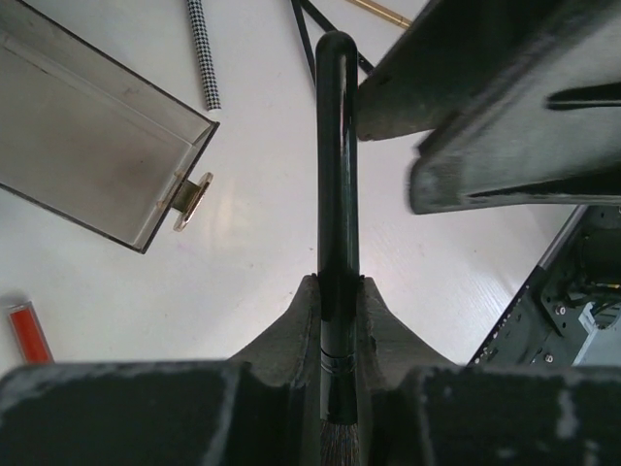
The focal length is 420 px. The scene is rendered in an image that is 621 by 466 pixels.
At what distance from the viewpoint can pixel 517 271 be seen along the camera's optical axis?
41.9 cm

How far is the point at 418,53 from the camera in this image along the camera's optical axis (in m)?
0.12

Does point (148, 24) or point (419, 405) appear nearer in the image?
point (419, 405)

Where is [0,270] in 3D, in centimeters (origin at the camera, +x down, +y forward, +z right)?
(2.1, 24.5, -17.1)

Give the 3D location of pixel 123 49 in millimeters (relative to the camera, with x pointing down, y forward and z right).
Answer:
(-116, 273, -117)

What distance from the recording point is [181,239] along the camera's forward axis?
11.20 inches

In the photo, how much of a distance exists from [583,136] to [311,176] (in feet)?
0.80

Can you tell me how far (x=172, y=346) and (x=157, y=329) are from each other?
15mm

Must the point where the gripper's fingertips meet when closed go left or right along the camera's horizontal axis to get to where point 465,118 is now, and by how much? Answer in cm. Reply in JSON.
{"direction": "right", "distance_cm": 2.2}

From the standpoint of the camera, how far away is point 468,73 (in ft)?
0.42

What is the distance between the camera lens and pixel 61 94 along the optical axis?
0.848 feet

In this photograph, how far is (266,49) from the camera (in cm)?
31.1

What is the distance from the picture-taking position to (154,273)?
0.911ft

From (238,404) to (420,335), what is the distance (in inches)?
14.01

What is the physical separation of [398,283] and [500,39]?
10.11 inches

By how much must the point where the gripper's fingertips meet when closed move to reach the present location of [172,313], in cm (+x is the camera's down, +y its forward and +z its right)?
(3.4, 13.2, -10.1)

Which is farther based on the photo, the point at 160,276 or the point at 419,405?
the point at 160,276

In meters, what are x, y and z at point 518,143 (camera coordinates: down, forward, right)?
(-0.019, 0.087, 0.045)

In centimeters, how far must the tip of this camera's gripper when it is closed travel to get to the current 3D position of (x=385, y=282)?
21.0

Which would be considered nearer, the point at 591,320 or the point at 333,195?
the point at 333,195

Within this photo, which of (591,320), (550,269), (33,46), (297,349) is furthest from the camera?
(591,320)

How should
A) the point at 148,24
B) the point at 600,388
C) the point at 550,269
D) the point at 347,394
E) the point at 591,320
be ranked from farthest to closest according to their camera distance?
the point at 591,320 > the point at 550,269 > the point at 148,24 > the point at 347,394 > the point at 600,388

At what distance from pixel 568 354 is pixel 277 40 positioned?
44.3 centimetres

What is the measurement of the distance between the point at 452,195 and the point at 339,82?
41 mm

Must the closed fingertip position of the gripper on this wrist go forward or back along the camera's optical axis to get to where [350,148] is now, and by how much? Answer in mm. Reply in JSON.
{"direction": "back", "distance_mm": 34}

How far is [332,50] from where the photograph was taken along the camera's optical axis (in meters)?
0.10

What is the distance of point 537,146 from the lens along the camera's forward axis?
0.289 ft
